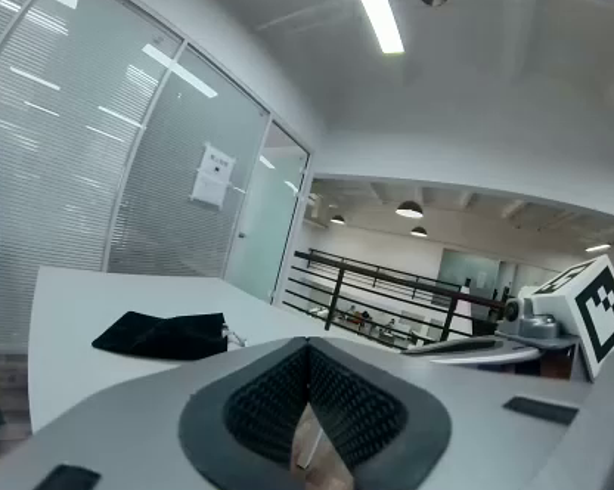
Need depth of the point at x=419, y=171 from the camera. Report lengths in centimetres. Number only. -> 223.8
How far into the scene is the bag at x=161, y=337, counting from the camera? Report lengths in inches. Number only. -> 18.6
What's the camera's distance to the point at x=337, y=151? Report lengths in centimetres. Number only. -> 282.0
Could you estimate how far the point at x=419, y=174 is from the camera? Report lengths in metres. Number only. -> 2.234
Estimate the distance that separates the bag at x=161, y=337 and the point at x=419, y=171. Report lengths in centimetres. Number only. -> 260.7
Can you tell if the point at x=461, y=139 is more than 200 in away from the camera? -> No.
